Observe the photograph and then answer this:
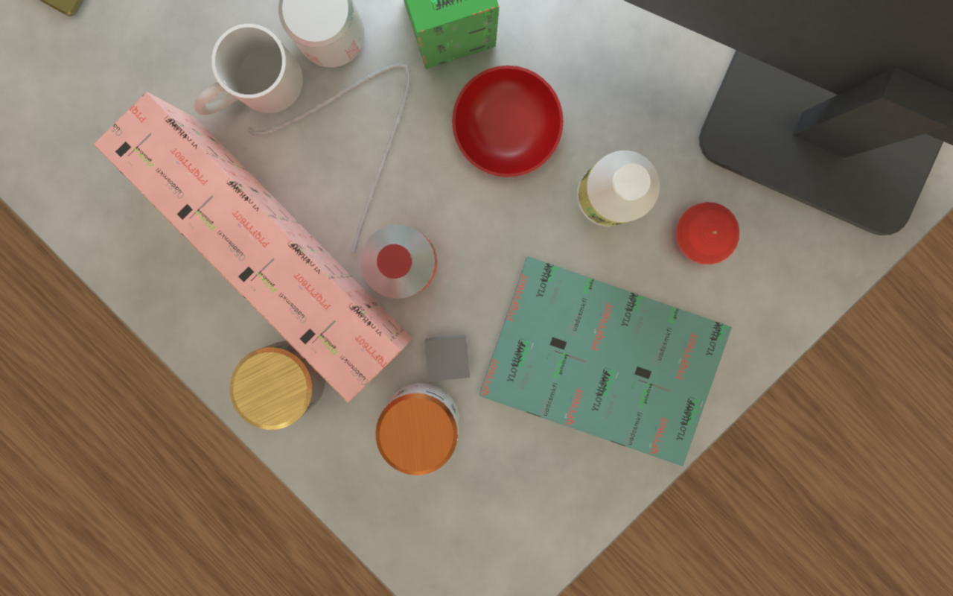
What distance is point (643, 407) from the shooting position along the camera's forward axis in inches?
48.16

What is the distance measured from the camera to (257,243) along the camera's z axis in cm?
104.9

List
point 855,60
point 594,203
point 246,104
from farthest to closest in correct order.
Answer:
point 246,104 → point 594,203 → point 855,60

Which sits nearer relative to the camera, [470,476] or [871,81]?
[871,81]

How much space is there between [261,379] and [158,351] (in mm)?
164

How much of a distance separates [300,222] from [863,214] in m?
0.55

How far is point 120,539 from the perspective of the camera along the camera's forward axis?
202.1 centimetres

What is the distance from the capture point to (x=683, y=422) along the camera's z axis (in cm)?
122.4

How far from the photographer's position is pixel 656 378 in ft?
4.01

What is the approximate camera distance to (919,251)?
2.01 m

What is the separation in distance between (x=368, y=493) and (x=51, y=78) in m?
0.51

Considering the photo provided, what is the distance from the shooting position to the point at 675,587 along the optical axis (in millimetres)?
2023

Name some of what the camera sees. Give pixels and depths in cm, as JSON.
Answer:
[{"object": "can", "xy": [324, 29], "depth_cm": 110.9}, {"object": "box", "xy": [254, 243], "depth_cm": 104.9}]

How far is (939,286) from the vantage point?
2.01m

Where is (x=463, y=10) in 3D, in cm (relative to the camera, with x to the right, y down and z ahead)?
(-1.1, -23.8, 104.3)

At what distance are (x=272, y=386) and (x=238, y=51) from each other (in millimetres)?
320

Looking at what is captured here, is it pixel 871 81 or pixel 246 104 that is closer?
pixel 871 81

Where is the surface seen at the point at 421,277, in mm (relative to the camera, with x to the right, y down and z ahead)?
(-49, -18, 1123)
